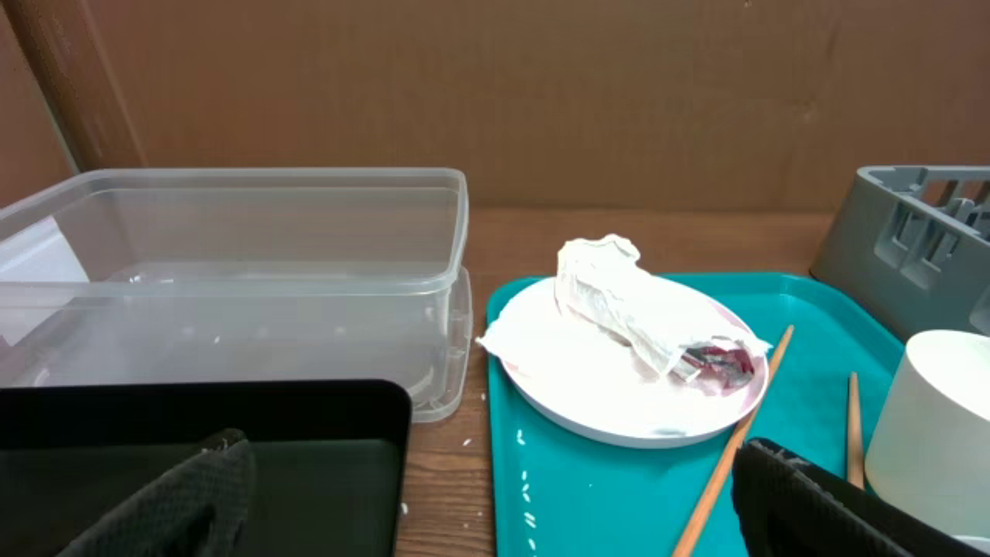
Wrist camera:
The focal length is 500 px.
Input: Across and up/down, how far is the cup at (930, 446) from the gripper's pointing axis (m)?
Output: The in-plane displacement from the gripper axis to the cup at (930, 446) amounts to 0.202 m right and 0.099 m down.
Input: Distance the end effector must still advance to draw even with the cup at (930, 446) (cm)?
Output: To be level with the cup at (930, 446), the gripper must still advance 10.3 cm.
